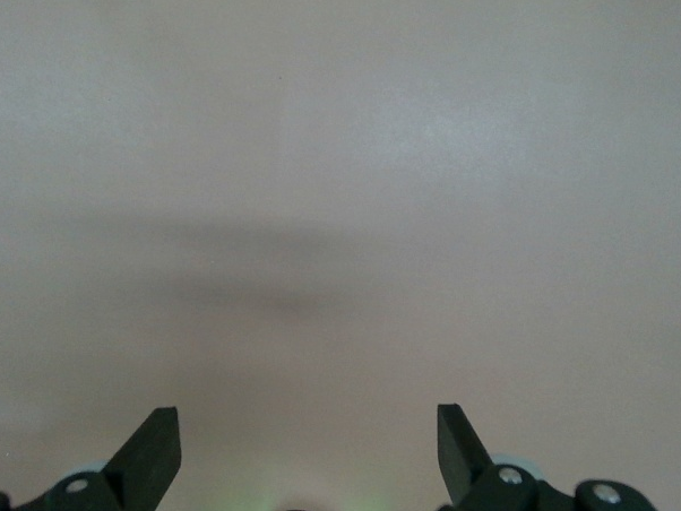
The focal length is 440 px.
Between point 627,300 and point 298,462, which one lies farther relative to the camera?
point 298,462

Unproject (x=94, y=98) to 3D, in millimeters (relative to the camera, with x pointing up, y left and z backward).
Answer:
(222, 348, -611)

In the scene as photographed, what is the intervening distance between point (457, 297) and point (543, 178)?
0.657 ft

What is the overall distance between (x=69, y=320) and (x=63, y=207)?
0.176 meters

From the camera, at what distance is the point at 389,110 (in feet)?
1.925

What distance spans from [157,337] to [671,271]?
746 millimetres

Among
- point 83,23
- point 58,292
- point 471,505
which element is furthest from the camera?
point 58,292

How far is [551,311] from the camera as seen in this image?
2.034ft

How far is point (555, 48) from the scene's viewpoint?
560 mm

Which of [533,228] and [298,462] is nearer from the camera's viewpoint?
[533,228]

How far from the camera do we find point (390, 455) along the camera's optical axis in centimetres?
67.7

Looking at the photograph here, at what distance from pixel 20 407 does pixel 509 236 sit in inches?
31.90

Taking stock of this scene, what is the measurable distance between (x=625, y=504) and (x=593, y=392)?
0.643m

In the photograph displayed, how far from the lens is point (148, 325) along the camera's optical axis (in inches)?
26.21

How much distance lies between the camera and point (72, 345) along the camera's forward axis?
2.233ft

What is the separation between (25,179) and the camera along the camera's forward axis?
639 mm

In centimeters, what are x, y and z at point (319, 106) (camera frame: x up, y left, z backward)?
(20.2, 2.8, -59.2)

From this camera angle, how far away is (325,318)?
64.4cm

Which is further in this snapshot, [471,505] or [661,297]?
[661,297]

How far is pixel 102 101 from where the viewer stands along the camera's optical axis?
61.1 centimetres

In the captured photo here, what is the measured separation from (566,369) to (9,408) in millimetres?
876

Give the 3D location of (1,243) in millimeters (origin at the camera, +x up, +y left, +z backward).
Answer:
(18, 517, -659)

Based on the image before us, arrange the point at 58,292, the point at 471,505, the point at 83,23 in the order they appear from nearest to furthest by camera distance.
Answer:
the point at 471,505 → the point at 83,23 → the point at 58,292
